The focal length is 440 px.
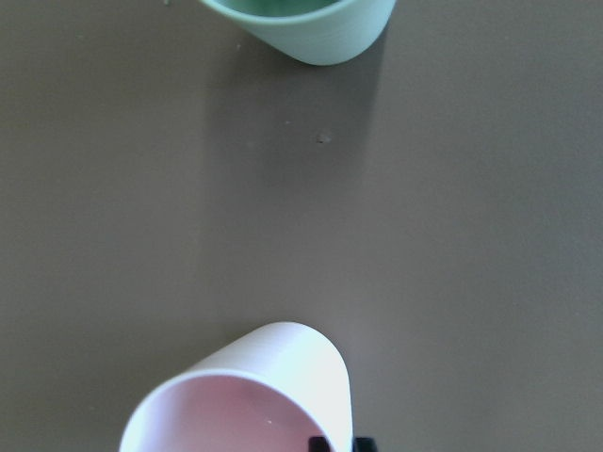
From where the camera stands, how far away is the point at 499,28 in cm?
18.1

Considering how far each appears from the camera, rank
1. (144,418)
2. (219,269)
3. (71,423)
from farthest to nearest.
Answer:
(71,423), (219,269), (144,418)

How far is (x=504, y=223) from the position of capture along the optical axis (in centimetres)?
18.8

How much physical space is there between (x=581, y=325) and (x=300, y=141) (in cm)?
14.6

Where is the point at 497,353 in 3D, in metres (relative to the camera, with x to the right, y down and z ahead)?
(0.087, 0.057, 0.193)

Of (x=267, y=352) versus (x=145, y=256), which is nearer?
(x=267, y=352)

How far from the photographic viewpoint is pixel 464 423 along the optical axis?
0.20 m

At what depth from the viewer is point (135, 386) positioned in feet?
0.75

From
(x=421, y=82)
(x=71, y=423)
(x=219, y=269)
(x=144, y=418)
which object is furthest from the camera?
(x=71, y=423)

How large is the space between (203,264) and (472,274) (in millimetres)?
126

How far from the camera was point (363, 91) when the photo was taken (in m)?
0.19

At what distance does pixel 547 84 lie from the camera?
17.9 centimetres

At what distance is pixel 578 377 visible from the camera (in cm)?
18.8

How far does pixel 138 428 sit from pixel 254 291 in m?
0.08

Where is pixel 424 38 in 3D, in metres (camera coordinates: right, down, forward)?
(0.052, -0.080, 0.187)

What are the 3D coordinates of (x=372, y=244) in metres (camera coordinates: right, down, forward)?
(0.032, 0.009, 0.199)

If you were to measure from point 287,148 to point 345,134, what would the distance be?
0.089 feet

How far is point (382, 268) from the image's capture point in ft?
0.65

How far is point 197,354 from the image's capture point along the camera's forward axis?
0.22 m

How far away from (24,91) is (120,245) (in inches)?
3.71

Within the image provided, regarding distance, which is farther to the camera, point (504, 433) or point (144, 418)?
point (504, 433)

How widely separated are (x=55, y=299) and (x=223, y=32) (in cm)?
16.5
